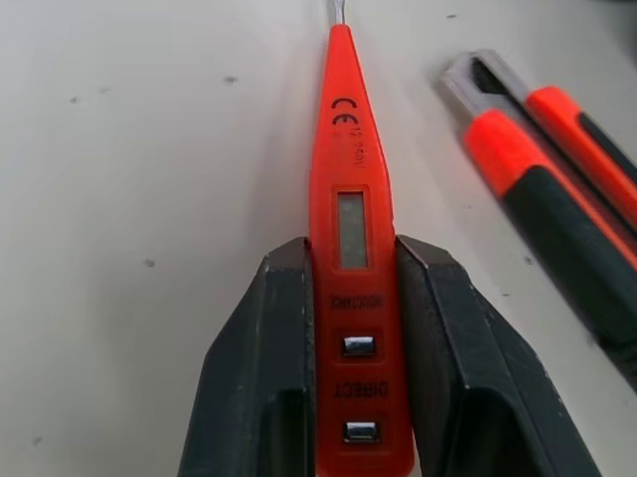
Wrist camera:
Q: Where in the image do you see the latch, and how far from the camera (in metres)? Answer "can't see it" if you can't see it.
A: can't see it
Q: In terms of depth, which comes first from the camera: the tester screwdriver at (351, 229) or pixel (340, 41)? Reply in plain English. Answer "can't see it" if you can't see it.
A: Of pixel (340, 41) and the tester screwdriver at (351, 229), the one nearer the lens is the tester screwdriver at (351, 229).
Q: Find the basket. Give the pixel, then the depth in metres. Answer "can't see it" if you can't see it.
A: can't see it
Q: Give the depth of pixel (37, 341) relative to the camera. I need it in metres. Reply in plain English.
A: As far as I can tell, pixel (37, 341) is 0.092 m from the camera.
